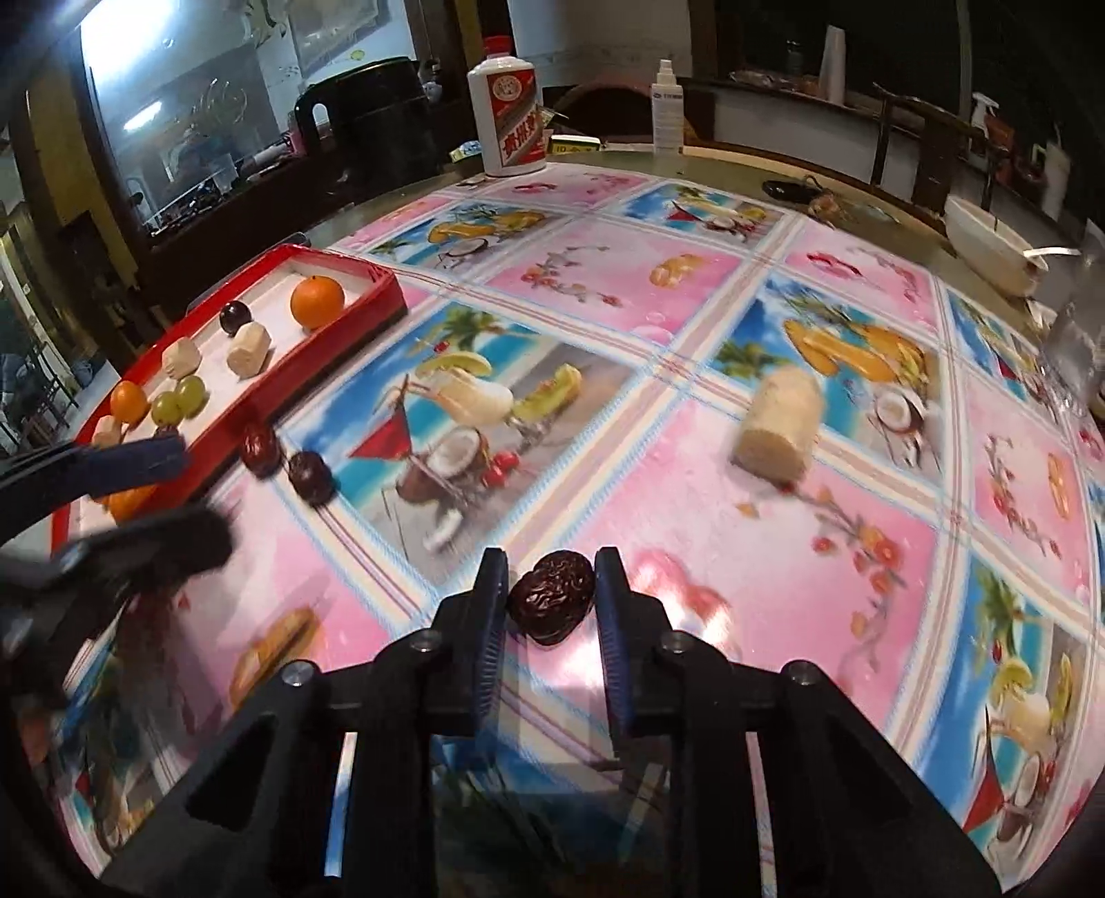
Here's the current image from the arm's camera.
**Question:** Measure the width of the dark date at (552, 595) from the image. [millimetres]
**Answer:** The dark date at (552, 595): about 29 millimetres.

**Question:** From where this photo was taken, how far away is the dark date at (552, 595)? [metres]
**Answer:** The camera is 0.111 metres from the dark date at (552, 595).

